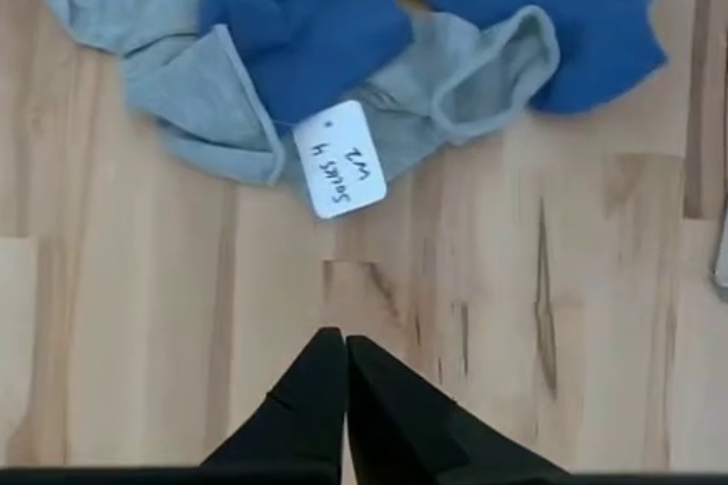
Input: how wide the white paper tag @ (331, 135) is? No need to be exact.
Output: 0.04 m
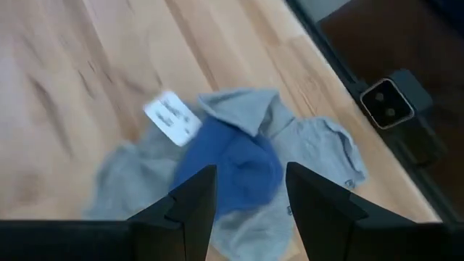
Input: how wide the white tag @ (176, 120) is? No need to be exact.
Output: 0.03 m
